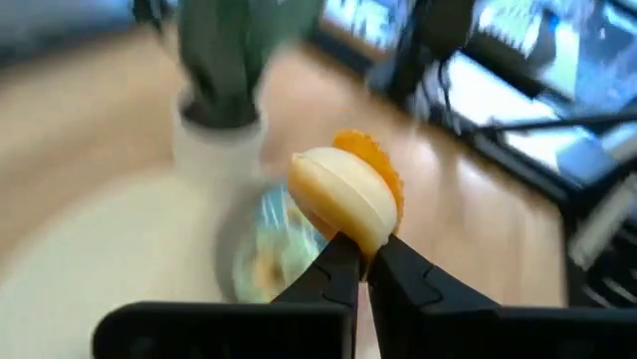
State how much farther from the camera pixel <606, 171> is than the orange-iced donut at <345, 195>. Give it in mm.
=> Roughly 399 millimeters.
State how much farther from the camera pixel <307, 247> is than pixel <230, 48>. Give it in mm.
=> Roughly 46 millimeters.
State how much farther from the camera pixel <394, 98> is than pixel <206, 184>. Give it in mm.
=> Roughly 248 millimeters.
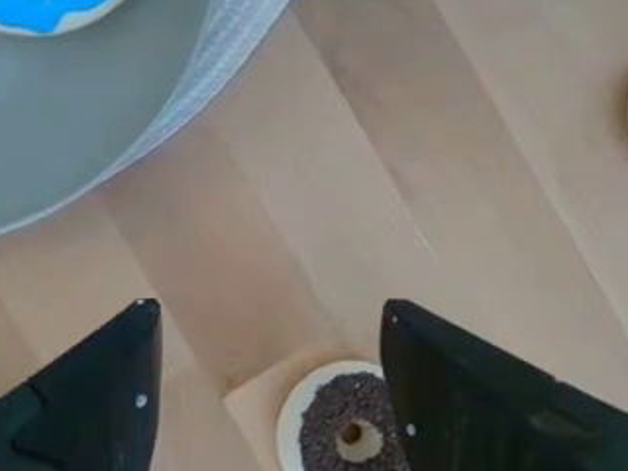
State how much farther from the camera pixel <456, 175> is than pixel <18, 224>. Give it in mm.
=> Roughly 38 millimeters.
